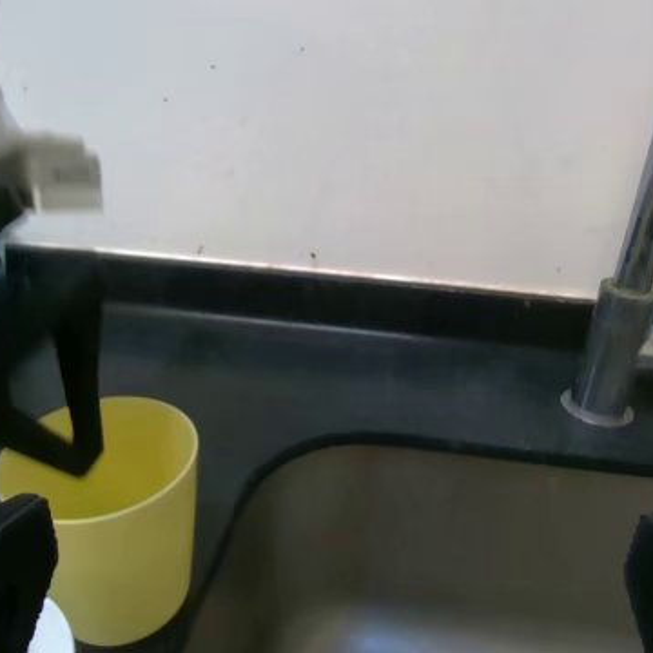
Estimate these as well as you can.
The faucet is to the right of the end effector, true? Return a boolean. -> true
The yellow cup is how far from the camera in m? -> roughly 0.207 m
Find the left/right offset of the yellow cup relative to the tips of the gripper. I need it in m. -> left by 0.087 m
